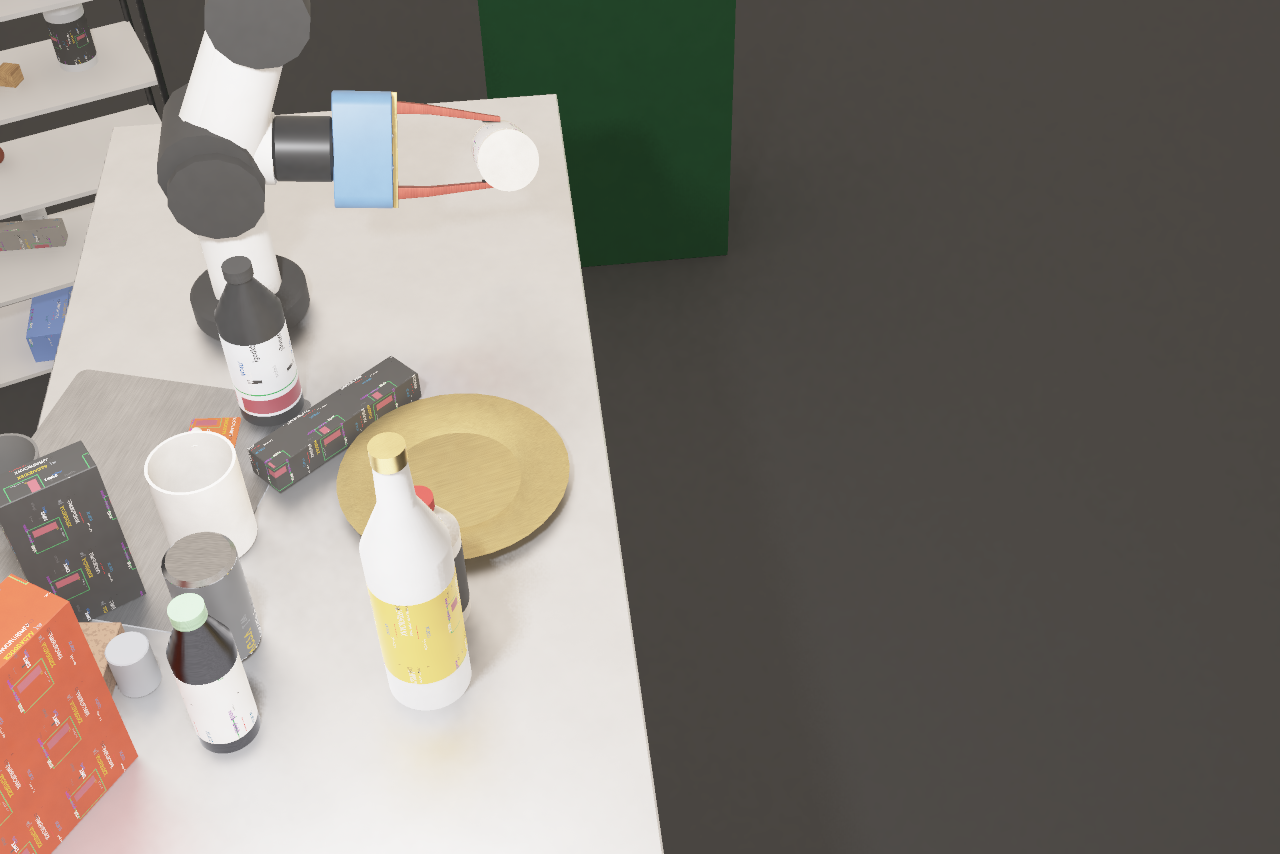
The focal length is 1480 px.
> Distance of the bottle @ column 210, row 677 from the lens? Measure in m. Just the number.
1.24
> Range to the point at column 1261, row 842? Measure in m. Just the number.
2.19
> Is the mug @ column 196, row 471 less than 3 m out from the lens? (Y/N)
Y
